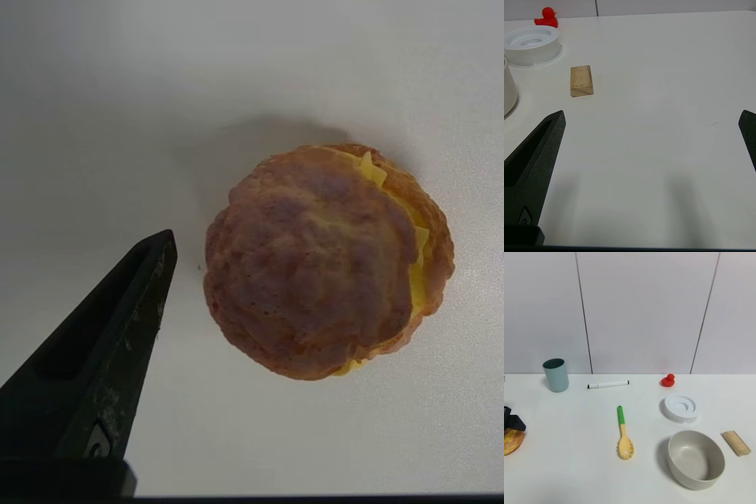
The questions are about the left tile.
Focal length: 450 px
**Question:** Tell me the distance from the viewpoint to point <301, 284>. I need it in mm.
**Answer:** Its depth is about 113 mm.

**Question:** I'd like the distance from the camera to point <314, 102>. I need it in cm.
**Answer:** I'd estimate 16.0 cm.

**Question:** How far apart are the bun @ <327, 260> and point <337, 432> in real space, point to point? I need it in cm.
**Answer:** Roughly 11.2 cm in a straight line.

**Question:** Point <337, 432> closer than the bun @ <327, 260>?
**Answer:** no

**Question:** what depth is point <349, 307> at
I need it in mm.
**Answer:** Around 116 mm.

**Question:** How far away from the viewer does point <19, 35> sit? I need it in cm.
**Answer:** I'd estimate 16.5 cm.

